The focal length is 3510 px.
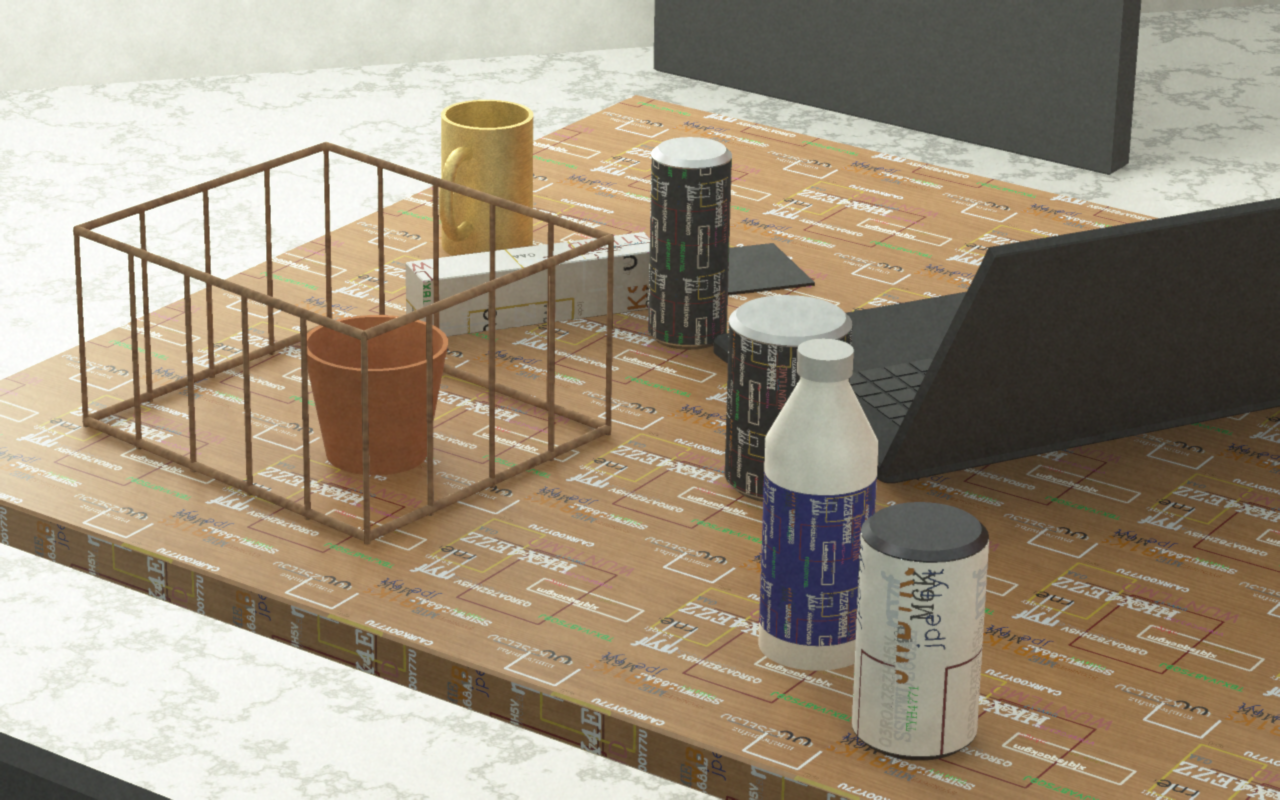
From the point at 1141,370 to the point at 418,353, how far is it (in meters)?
0.447

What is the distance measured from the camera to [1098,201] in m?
4.504

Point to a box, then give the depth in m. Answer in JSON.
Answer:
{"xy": [530, 292], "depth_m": 2.361}

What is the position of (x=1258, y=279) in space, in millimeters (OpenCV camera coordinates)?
(374, -73, 2119)

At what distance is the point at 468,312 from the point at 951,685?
0.637m

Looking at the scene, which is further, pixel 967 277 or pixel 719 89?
pixel 719 89

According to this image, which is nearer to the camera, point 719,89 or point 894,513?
point 894,513

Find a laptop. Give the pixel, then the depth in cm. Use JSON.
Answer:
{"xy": [1076, 343], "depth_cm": 209.6}

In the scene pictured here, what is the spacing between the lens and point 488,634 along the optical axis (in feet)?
6.411

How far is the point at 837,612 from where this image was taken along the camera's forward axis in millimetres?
1909

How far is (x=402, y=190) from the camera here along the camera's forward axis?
4.498 m

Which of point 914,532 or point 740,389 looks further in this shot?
point 740,389

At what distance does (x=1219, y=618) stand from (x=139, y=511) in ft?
2.096

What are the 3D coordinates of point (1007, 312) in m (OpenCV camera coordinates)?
(0.213, -0.051, 2.034)

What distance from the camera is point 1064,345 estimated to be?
2.092m

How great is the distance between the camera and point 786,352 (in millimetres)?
2072

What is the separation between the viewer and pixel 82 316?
2.175 m

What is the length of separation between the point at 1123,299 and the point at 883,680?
1.205 ft

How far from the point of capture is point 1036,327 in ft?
6.764
